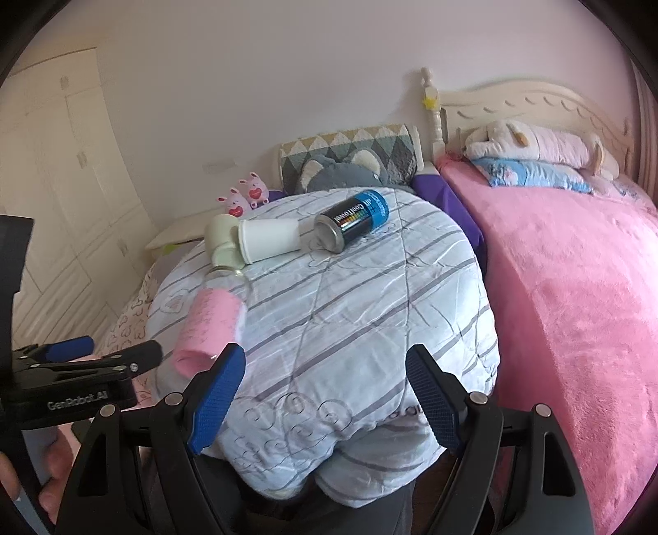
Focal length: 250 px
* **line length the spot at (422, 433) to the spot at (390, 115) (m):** 1.349
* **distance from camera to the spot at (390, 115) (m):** 1.070
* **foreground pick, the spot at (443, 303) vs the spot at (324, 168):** spot at (443, 303)
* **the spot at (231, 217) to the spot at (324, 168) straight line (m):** 0.740
